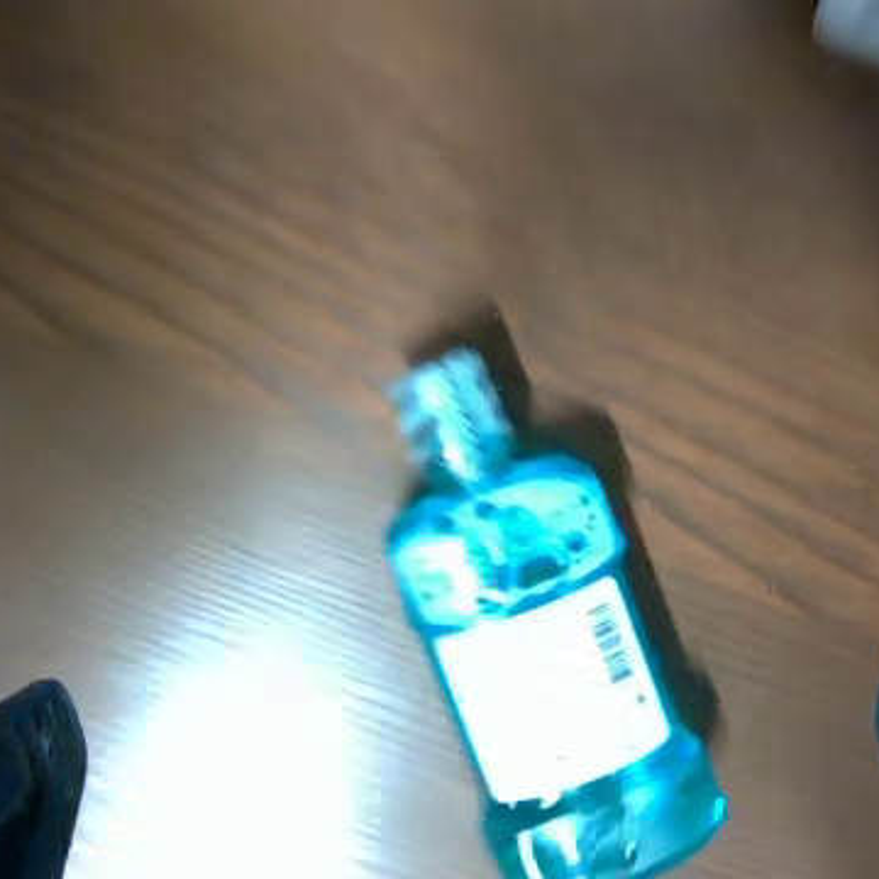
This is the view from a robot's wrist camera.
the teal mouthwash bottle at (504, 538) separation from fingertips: 5.6 inches
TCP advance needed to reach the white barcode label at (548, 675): 4.5 inches
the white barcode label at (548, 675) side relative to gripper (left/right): right
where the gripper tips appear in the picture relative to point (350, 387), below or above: below
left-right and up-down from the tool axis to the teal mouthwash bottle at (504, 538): 0.6 inches right, 2.1 inches down
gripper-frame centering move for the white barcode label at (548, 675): 1.1 inches right, 3.6 inches down
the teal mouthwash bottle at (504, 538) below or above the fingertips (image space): above
